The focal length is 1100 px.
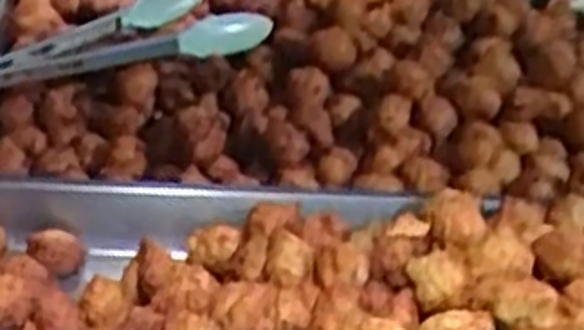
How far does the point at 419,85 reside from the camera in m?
0.931

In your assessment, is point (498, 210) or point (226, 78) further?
point (226, 78)

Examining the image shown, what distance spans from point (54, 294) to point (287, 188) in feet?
0.671

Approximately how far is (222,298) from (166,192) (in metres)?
0.167

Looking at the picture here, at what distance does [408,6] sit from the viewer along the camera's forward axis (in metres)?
1.061

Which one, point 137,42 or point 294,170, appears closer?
point 294,170

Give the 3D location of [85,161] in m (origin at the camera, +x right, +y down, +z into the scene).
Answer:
(-0.163, -0.003, 0.863)

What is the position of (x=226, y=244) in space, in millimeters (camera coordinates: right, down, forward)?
(-44, 53, 733)

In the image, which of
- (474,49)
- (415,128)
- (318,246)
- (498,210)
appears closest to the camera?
(318,246)

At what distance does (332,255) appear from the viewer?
714 mm

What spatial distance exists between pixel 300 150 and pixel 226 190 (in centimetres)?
7.4

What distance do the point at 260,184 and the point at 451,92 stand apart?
0.231 meters

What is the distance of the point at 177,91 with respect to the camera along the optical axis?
94.5cm

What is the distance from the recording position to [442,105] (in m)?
0.948

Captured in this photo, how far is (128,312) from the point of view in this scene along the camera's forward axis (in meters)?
0.689

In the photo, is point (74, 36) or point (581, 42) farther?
point (581, 42)

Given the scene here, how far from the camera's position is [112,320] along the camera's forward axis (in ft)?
2.271

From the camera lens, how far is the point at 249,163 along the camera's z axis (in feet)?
2.848

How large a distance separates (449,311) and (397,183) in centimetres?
24.2

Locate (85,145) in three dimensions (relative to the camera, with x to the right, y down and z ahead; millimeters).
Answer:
(-166, -16, 879)

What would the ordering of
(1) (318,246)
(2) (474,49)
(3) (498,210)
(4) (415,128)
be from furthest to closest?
(2) (474,49)
(4) (415,128)
(3) (498,210)
(1) (318,246)

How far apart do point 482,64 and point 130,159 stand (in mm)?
335

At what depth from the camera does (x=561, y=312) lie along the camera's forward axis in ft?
2.042
